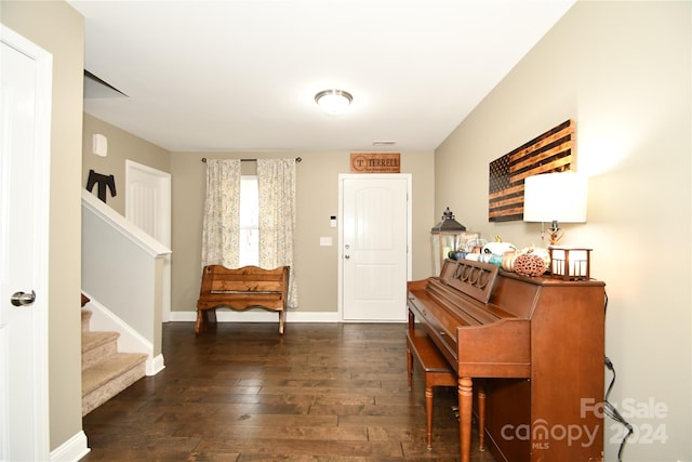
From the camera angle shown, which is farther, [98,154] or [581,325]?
[98,154]

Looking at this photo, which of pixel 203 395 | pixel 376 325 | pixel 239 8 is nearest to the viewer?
pixel 239 8

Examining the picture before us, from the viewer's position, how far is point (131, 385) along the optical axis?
2604mm

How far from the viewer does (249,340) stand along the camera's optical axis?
3725 millimetres

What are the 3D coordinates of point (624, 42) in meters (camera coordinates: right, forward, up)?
(1.16, 1.31, 0.79)

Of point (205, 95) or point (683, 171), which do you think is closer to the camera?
point (683, 171)

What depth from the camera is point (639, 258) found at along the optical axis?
1255 millimetres

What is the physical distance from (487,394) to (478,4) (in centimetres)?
215

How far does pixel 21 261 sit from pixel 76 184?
49 cm

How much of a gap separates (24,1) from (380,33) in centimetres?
172

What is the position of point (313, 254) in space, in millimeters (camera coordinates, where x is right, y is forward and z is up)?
(-472, 4496, -340)

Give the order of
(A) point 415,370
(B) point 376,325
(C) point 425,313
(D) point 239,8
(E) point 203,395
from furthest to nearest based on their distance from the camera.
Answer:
(B) point 376,325
(A) point 415,370
(E) point 203,395
(C) point 425,313
(D) point 239,8

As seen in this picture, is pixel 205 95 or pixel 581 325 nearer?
pixel 581 325

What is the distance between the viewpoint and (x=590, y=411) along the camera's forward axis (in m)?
1.37

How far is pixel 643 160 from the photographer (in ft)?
4.06

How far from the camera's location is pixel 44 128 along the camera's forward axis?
59.8 inches

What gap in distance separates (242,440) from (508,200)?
7.67ft

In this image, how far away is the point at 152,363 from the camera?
280 centimetres

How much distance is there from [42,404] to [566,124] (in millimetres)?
2951

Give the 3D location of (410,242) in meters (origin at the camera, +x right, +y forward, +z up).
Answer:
(0.91, 4.45, -0.17)

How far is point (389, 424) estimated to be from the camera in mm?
2049

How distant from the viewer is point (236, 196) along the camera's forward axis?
14.4 ft

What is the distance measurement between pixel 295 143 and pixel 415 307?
2.70 m
